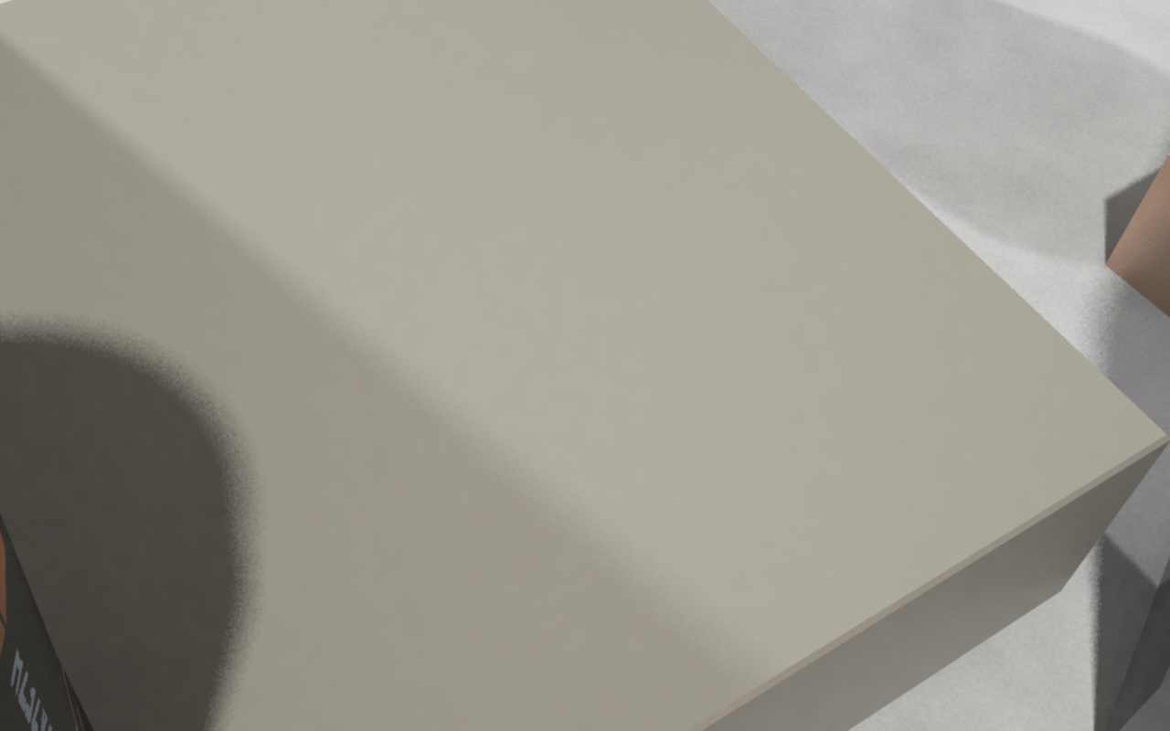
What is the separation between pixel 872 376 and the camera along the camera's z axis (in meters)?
0.222

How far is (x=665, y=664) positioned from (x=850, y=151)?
108mm

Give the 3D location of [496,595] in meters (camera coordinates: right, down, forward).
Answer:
(-0.012, 0.031, 0.191)

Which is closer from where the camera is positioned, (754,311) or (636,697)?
(636,697)

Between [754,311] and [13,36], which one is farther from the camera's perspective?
[13,36]

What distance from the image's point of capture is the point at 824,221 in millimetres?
242

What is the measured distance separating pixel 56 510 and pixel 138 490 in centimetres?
1.1

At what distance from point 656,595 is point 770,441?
0.032 m

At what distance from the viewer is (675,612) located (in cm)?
19.2

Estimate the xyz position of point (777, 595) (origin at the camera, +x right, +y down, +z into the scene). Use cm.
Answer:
(2.6, 3.1, 19.6)

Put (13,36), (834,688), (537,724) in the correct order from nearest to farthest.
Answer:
(537,724)
(834,688)
(13,36)

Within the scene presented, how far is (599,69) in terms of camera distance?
0.854 feet

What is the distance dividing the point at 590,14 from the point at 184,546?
132 mm

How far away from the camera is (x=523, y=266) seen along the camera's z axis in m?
0.228

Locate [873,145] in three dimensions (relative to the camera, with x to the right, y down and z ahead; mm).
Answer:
(66, -51, 329)

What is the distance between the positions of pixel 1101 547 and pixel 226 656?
16.5 centimetres

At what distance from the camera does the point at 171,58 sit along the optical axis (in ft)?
0.821

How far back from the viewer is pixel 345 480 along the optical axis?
0.200 metres

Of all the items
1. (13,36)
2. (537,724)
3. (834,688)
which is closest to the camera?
(537,724)

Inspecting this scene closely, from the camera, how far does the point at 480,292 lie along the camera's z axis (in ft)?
0.735

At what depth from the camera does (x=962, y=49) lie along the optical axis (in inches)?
13.98

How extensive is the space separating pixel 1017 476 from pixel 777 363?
39mm
